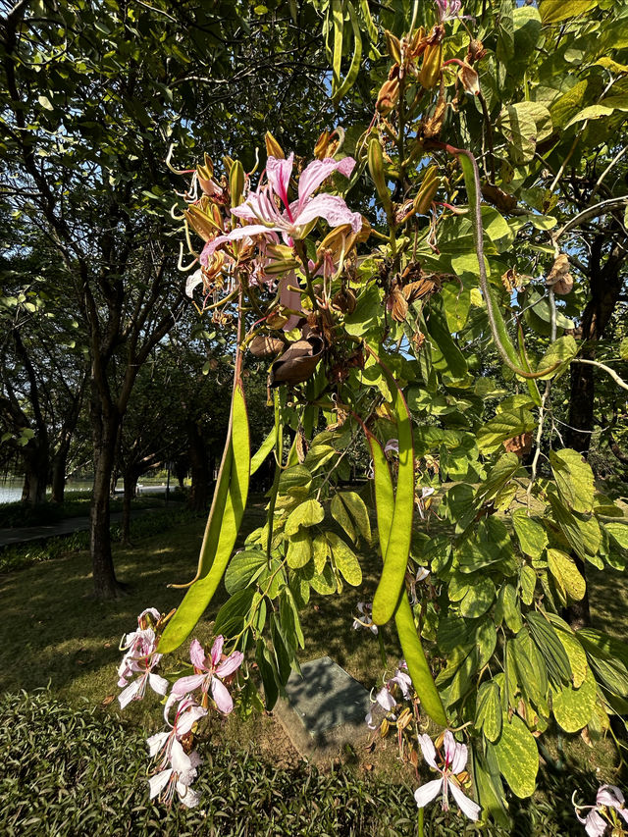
(1) Along the viewing direction, how far away is the long flat seed pod located at (x=404, y=604) (cm)?
Solution: 33.5 centimeters
(2) Please tell me the depth of the dark tree trunk located at (x=102, y=508) as seen from the camera. Give it in cm.
Solution: 336.5 centimeters
(3) From this vantage point, how far off is the pink flower located at (x=287, y=209) (cm)?
Solution: 35.0 centimeters
(4) How far does the point at (x=516, y=61) lie from the point of view of this shot (cm)?
Solution: 45.5 centimeters
(5) Looking at this photo, would you say the point at (x=512, y=20) is nearer to the camera than the point at (x=478, y=583)?
Solution: Yes
(6) For this image, determine the depth of the point at (x=436, y=257). Give it in cm.
Solution: 43.1 centimeters
(7) Measure how far the dark tree trunk located at (x=102, y=508) and the point at (x=516, y=61) are from each other. Give it in cm.
Solution: 348.3 centimeters
